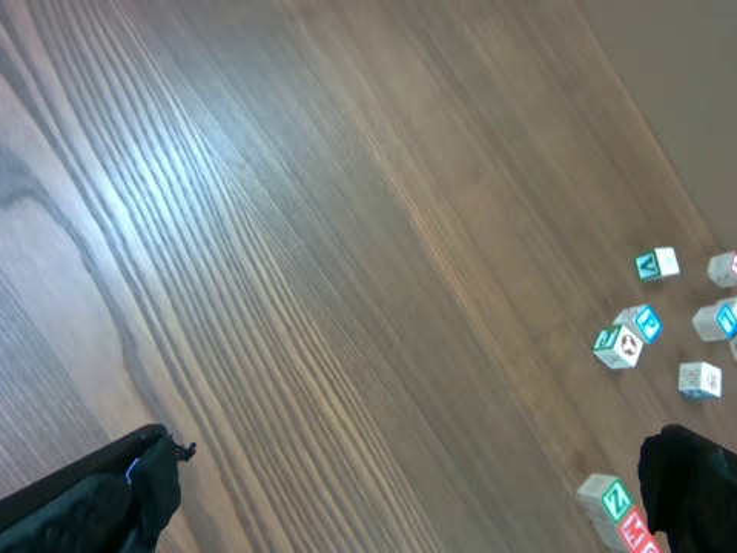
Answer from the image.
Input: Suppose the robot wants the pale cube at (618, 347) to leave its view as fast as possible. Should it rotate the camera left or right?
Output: left
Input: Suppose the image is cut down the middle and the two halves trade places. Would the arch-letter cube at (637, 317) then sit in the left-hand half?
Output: yes
